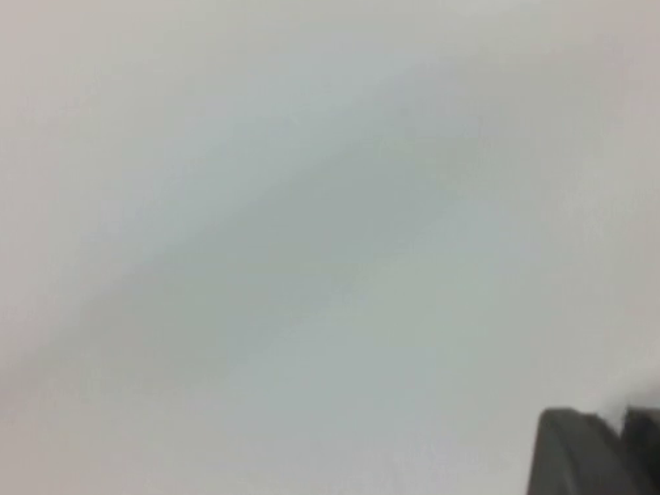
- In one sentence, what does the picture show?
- The picture shows a blank, pale surface with soft shading and a dark, blurry object poking in at the bottom right corner.
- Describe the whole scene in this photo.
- Most of the view is a plain, pale surface in whitish and grey-green tones, with a soft, slightly darker diagonal band across it. In the bottom right corner there are dark, blurry shapes that look like the tips of a gripper. Nothing else stands out.
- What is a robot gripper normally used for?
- Grasping and holding objects
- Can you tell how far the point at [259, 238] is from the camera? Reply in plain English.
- The distance from the camera to the point at [259, 238] is 51.0cm.
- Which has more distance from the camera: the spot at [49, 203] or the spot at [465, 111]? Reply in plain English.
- Of the spot at [465, 111] and the spot at [49, 203], the camera is farther from the spot at [465, 111].
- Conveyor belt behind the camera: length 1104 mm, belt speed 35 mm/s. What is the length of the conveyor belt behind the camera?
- The conveyor belt is 1104 mm long.
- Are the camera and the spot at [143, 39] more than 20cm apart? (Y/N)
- Y.
